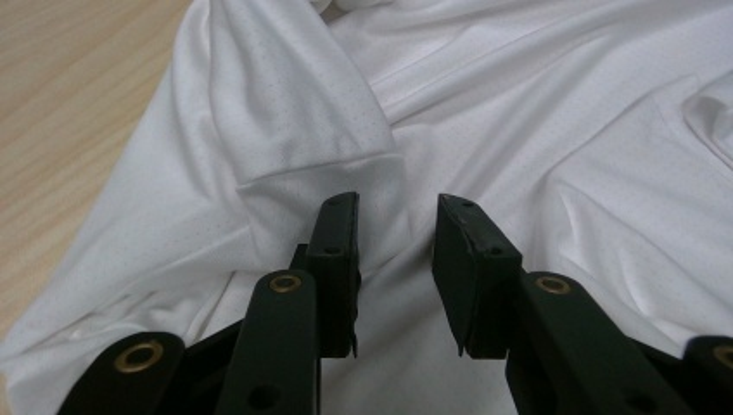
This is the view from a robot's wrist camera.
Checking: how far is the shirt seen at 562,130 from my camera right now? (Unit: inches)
4.6 in.
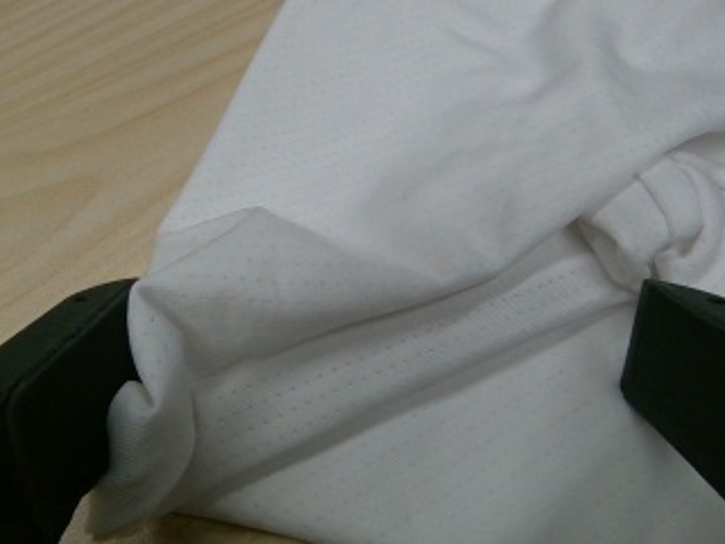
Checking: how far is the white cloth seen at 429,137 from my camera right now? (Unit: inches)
4.7 in.
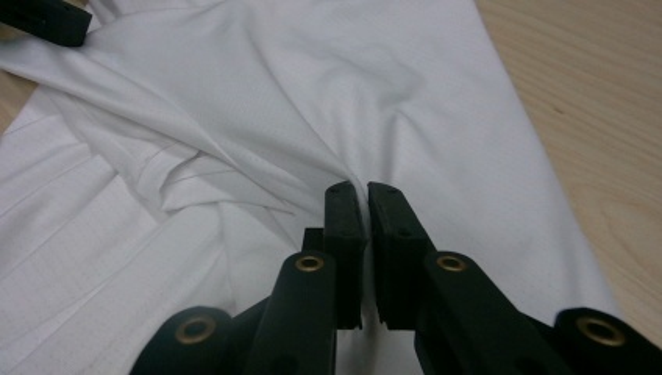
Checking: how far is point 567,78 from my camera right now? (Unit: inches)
7.5 in.
